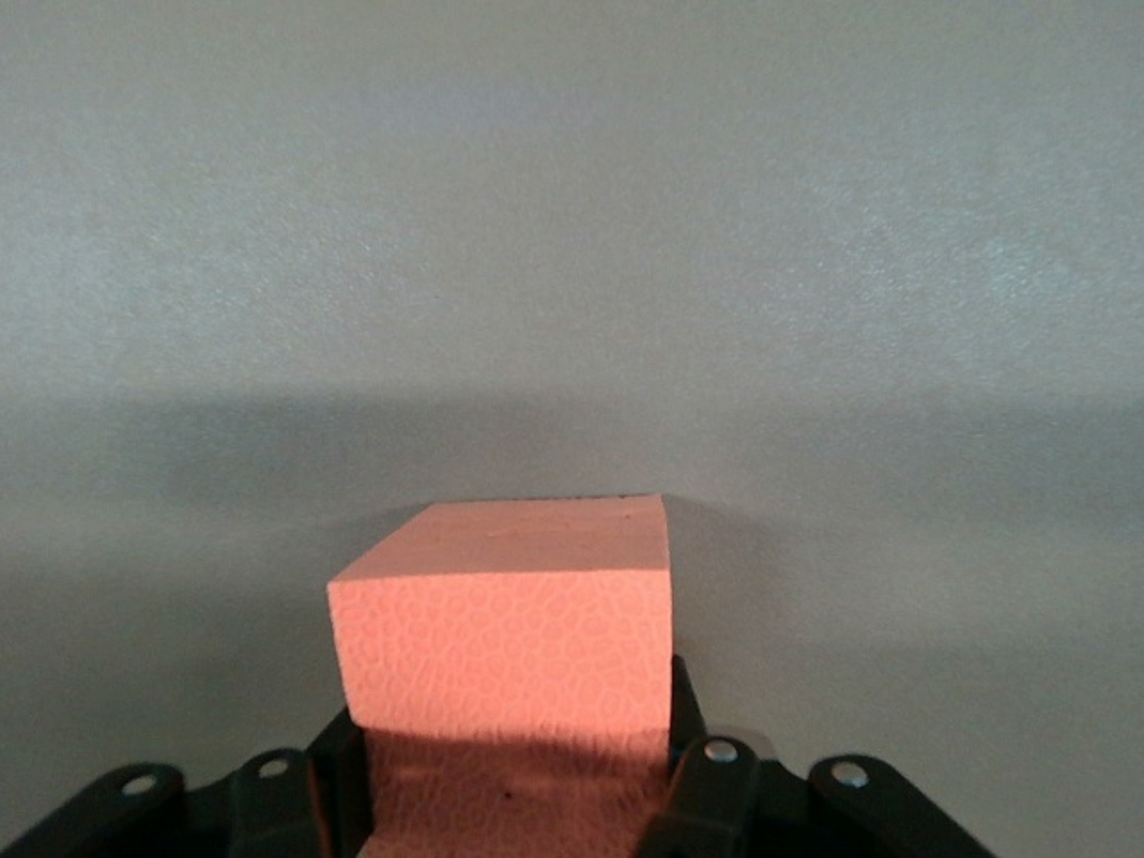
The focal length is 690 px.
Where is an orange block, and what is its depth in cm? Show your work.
Pixel: (503, 630)
Opposite edges: (343, 686), (670, 675)
Apparent span = sqrt((670 - 343)^2 + (686 - 675)^2) = 327 px
Actual span: about 5.7 cm
Depth = focal length * actual span / apparent span = 690 * 5.7 / 327 = 12.0 cm
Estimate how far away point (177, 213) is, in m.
0.178
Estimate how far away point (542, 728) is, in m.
0.119
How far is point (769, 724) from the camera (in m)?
0.184
